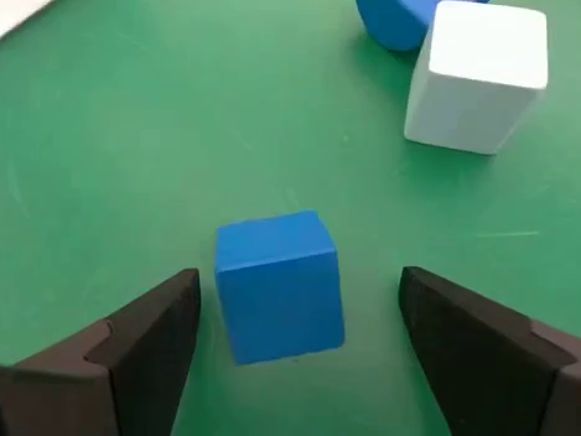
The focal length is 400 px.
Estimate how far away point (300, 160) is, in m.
0.13
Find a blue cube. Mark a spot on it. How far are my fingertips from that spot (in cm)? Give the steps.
Where the fingertips would meet: pixel (298, 284), depth: about 10.9 cm
Blue cube: pixel (279, 285), depth: about 8.8 cm
Ahead = object depth - fingertip depth = 8.8 - 10.9 = -2.1 cm
Right of the fingertips: about -0.6 cm
Down from the fingertips: about -0.3 cm
Total distance = sqrt(ahead^2 + right^2 + down^2) = sqrt((-2.1)^2 + (-0.6)^2 + (-0.3)^2) = 2.2 cm
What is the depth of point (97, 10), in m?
0.17
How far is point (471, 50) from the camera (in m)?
0.10
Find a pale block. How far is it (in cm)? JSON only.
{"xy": [478, 76], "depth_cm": 10.1}
